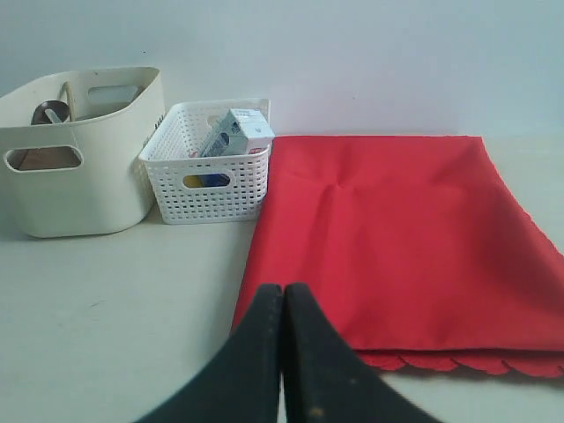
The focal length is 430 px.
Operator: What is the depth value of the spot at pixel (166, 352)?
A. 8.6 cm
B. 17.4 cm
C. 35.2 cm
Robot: C
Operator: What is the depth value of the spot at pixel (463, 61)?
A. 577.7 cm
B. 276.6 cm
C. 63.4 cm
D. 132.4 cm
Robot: C
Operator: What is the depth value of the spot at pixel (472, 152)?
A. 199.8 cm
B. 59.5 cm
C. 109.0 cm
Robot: B
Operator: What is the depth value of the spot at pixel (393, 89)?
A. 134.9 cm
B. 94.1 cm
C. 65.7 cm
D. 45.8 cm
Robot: C
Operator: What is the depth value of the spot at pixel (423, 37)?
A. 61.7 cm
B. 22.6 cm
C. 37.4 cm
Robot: A
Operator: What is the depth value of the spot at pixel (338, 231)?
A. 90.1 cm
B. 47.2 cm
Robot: B
